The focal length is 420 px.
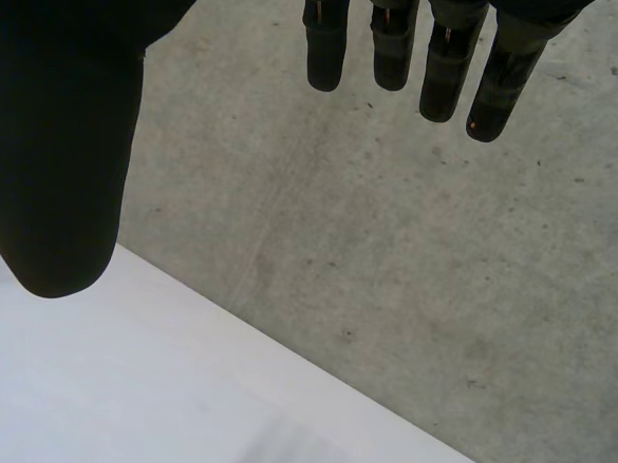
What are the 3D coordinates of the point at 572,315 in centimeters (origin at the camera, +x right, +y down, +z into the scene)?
(37.7, 12.1, 58.9)

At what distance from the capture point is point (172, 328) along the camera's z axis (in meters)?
0.610

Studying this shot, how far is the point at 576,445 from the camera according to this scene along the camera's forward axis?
0.595m

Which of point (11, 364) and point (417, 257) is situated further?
point (417, 257)

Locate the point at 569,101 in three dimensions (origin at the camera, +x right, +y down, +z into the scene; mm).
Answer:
(367, -183, 580)

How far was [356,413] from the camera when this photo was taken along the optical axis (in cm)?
62.1

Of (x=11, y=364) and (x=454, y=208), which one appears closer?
(x=11, y=364)

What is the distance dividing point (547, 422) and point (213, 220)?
24.49 inches

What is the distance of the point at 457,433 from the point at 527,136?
1.525 ft

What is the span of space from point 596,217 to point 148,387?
24.73 inches

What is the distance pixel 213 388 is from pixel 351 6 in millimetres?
608

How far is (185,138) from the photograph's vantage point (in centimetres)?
76.5

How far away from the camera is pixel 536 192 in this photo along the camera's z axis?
598 millimetres

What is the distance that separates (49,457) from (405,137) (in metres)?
0.586

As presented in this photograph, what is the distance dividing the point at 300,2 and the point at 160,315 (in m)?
0.554

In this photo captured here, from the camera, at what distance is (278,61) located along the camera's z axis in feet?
2.314

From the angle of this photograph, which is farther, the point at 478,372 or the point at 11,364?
the point at 478,372

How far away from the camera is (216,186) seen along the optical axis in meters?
0.750

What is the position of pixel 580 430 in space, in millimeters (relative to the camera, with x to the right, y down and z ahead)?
(392, 289, 593)

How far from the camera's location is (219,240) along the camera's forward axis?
75.3 centimetres

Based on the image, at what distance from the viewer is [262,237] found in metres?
0.728
